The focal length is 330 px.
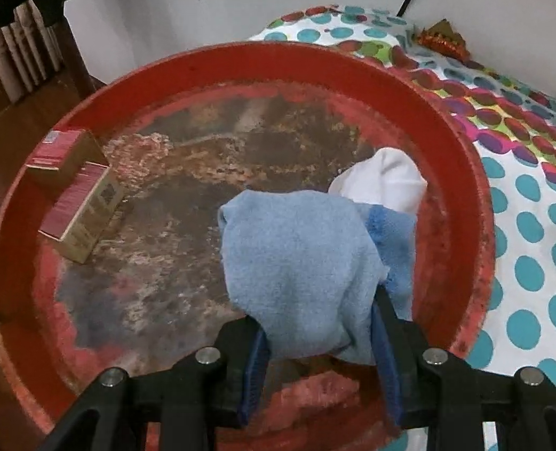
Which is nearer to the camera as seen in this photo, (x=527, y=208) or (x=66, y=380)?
(x=66, y=380)

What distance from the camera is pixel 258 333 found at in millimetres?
93

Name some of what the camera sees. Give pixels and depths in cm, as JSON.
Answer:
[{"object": "folded white sock", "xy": [385, 179], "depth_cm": 13.6}, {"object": "blue sock", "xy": [300, 259], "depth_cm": 10.7}, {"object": "tray", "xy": [478, 211], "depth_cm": 14.4}, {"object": "dotted cloth", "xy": [529, 211], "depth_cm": 17.9}]

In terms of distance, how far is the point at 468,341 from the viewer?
108mm

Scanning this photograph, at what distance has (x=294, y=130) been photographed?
9.59 inches

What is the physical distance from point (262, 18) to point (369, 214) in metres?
0.52

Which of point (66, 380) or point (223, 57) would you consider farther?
point (223, 57)

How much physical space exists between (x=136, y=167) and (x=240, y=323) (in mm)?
189

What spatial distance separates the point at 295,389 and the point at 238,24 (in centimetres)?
61.2

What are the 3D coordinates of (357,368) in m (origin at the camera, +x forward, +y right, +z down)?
(0.143, 0.036, 0.069)

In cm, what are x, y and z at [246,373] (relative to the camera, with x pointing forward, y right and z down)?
(7.6, -0.9, 3.7)

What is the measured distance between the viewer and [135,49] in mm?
911

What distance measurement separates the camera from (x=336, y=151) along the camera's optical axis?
0.23m

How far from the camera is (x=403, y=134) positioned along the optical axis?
227 mm

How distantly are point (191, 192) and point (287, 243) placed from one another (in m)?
0.13

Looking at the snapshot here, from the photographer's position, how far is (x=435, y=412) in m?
0.06

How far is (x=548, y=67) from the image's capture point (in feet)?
0.78

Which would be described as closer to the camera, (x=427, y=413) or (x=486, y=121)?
(x=427, y=413)
